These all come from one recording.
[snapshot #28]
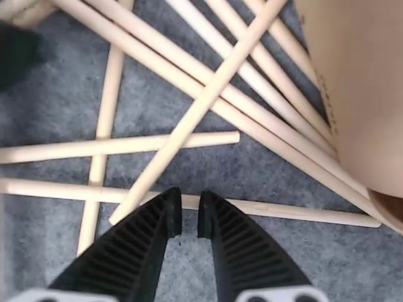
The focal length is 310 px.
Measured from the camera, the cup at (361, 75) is 0.081 m away.
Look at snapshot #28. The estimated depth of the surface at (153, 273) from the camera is 0.094 m.
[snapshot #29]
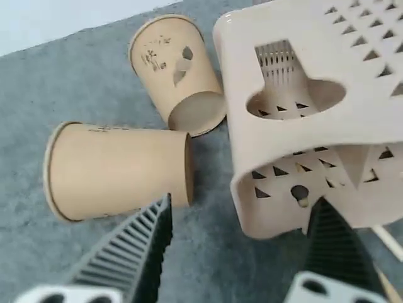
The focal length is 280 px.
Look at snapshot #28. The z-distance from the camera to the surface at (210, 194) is 0.120 m.
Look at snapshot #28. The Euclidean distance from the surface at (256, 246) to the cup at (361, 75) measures 0.057 m.
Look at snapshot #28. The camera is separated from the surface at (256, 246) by 0.093 m.
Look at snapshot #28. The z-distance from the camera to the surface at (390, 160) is 0.088 m.
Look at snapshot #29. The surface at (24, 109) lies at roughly 0.305 m from the camera.
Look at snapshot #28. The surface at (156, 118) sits 0.122 m from the camera.
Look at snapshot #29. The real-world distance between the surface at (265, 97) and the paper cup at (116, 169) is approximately 0.135 m.
